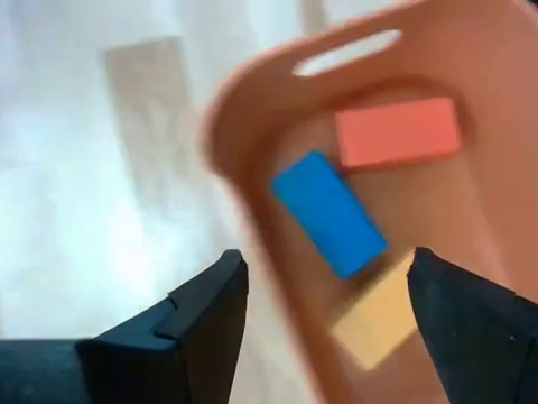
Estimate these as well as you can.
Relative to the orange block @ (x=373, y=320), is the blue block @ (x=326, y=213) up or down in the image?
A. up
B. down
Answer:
A.
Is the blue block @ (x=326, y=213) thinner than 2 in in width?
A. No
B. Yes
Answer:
B.
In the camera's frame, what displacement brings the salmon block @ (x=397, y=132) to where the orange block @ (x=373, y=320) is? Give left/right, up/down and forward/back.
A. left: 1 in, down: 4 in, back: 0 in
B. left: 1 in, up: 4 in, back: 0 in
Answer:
A.
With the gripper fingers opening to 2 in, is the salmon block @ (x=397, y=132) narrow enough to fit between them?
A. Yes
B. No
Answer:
A.
